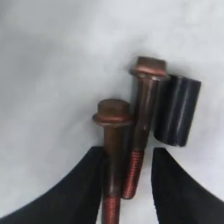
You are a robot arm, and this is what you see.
<question>The white counter at <32, 70> is how far from the spot at <185, 26>? Measure in mm. Reply in plain English.</question>
<answer>Going straight from the spot at <185, 26> to the white counter at <32, 70> covers 75 mm.</answer>
<question>What's the camera's distance to the loose black sleeve at <178, 112>? Measure in mm. Reply in plain English.</question>
<answer>The distance from the camera to the loose black sleeve at <178, 112> is 103 mm.</answer>
<question>The spot at <165, 111> and the spot at <54, 188>: which one is nearer to the camera? Reply in plain English.</question>
<answer>The nearer to the camera, of the spot at <165, 111> and the spot at <54, 188>, is the spot at <54, 188>.</answer>
